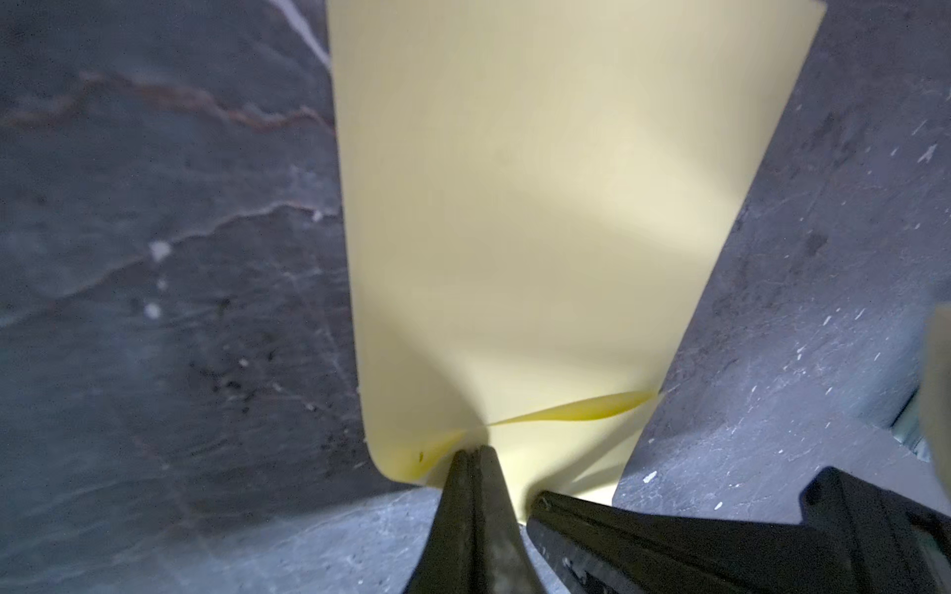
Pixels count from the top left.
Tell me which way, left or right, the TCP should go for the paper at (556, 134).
Looks like right.
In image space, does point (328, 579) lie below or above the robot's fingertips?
Point (328, 579) appears below the robot's fingertips in the picture.
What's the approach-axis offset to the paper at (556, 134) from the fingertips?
I'd say 0.8 cm.
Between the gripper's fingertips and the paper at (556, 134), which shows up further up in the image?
The paper at (556, 134) is further up in the image.
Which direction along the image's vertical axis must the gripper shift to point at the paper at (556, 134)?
I'd say up.
